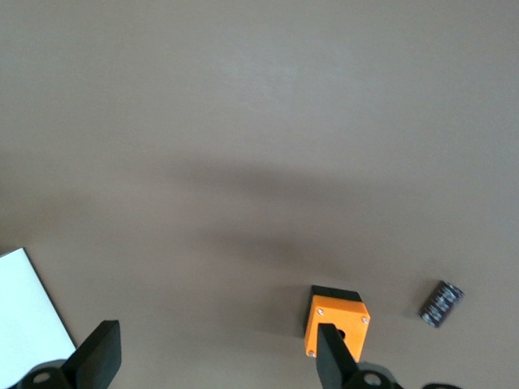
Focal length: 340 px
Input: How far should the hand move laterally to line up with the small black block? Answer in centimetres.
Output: right: 29.0
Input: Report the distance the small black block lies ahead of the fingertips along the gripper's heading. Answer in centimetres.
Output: 28.8
